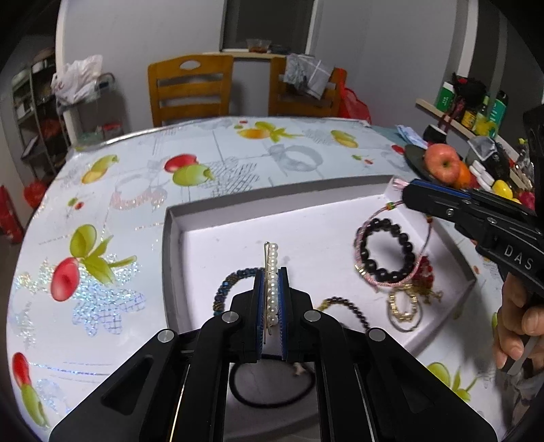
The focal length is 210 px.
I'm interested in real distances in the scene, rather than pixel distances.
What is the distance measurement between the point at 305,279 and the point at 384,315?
0.276ft

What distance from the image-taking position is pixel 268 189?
0.205 meters

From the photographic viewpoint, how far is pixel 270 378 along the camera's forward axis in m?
0.119

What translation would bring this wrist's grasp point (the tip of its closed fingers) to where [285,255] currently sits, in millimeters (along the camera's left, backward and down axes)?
(-12, -64, -6)

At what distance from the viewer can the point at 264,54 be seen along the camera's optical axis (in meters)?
0.836

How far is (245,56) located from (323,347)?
1.213 meters

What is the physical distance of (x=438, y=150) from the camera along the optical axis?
11.77 inches

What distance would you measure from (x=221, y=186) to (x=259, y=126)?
0.214 meters

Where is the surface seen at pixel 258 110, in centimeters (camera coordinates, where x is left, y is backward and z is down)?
(8.2, -110.8, -67.7)

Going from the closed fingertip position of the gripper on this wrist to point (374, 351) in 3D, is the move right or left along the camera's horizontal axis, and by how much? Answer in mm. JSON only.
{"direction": "right", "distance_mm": 36}

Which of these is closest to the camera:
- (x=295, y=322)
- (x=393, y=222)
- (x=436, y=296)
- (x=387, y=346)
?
(x=387, y=346)

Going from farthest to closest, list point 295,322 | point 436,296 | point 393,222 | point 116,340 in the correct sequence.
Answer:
1. point 393,222
2. point 436,296
3. point 116,340
4. point 295,322

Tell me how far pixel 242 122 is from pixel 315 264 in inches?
13.74

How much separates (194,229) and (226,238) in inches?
1.35

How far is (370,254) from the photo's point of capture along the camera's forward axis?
207mm

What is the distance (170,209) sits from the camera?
17.4 centimetres

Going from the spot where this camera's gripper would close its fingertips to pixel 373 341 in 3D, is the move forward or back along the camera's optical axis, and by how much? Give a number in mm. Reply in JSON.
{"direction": "back", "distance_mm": 69}

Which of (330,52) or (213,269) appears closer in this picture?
(213,269)

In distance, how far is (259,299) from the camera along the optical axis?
3.69 inches

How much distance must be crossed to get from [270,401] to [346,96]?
1243 millimetres

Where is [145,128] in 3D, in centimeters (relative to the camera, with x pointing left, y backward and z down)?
(72.7, -94.9, -55.1)

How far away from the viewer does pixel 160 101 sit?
82.4 centimetres

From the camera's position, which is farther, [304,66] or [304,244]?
[304,66]

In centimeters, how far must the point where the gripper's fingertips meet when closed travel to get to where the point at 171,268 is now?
8.1

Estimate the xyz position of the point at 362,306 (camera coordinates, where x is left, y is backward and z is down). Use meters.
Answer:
(-0.081, -0.165, 0.074)

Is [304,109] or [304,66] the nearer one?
[304,66]

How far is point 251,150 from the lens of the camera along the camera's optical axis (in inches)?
12.93
